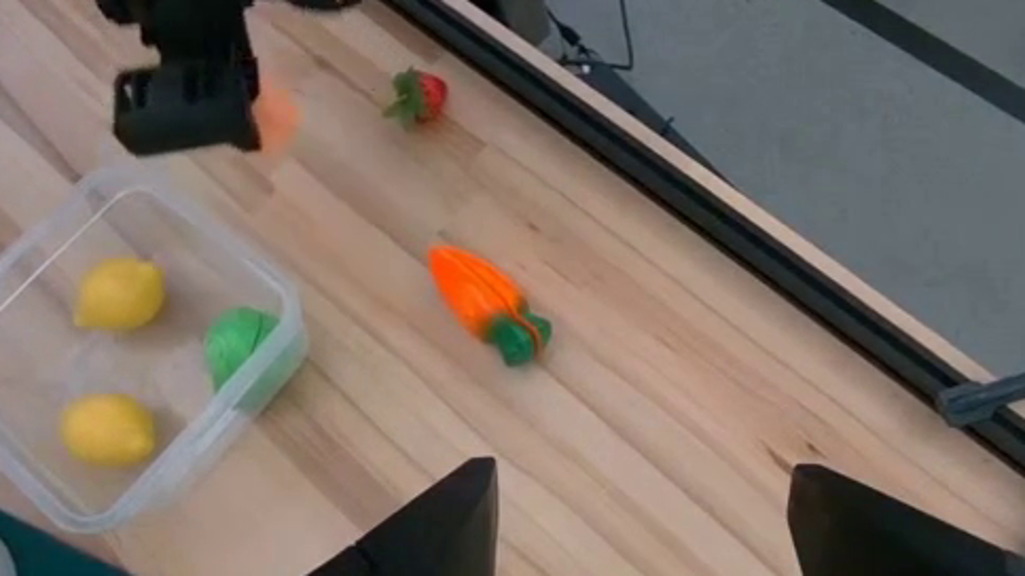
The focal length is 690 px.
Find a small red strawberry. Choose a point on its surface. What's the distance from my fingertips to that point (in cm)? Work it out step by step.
Where the fingertips would meet: pixel (637, 493), depth ≈ 10.9 cm
Small red strawberry: pixel (422, 92), depth ≈ 45.7 cm
Forward = object depth − fingertip depth = 45.7 − 10.9 = 34.8 cm
Right of the fingertips ≈ -10.9 cm
Down from the fingertips ≈ -20.6 cm
Distance = √(forward² + right² + down²) = √(34.8² + (-10.9)² + (-20.6)²) = 41.9 cm
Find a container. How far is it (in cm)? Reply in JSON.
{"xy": [9, 361], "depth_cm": 44.8}
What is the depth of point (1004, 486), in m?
0.39
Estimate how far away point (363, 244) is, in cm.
45.7
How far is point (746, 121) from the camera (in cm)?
139.6
